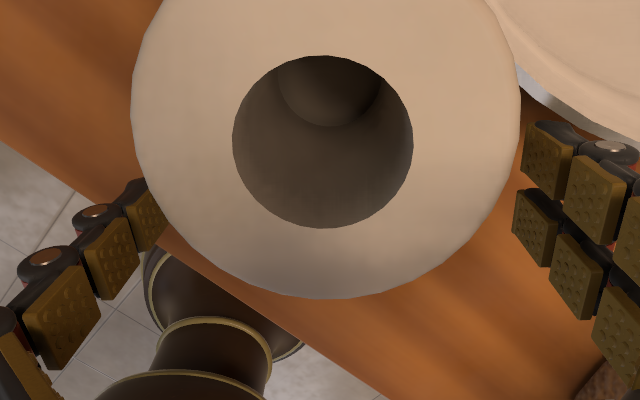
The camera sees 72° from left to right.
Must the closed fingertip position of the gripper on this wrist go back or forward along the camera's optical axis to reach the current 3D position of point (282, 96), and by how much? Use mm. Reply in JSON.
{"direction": "forward", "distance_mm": 35}

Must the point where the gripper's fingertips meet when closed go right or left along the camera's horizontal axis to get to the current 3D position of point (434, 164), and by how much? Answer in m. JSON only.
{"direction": "right", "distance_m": 0.023}

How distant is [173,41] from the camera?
104 millimetres

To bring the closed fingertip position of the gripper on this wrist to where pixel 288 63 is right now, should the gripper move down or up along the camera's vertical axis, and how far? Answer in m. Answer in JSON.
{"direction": "up", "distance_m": 0.057}

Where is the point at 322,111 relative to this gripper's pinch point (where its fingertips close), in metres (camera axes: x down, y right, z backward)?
(-0.037, -0.006, -0.039)

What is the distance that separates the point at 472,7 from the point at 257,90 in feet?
0.237

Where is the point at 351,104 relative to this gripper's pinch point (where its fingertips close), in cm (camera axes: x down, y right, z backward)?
(-4.0, 0.7, -3.6)

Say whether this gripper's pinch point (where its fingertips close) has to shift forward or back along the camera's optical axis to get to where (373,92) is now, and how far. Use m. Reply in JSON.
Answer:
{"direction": "forward", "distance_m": 0.033}

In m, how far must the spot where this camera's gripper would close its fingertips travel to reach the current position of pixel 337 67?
0.062

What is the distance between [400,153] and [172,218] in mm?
69

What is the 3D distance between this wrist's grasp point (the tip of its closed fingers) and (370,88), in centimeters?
5.9

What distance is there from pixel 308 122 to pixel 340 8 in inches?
4.34

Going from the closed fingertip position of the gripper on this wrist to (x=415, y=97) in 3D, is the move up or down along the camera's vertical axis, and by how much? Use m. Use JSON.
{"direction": "up", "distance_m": 0.020}

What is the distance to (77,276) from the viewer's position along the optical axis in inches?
4.50

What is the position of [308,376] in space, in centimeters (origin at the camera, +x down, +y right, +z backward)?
(61.8, -4.0, -153.9)

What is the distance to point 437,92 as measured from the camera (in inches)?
4.21

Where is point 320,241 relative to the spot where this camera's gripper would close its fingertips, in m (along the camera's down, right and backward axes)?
(0.017, -0.007, 0.041)

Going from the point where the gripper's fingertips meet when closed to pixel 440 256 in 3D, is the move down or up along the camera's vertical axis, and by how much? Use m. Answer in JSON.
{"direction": "down", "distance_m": 0.021}

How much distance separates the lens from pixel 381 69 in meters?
0.105

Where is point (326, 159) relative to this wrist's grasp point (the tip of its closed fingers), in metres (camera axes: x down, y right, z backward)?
(-0.011, -0.005, -0.004)
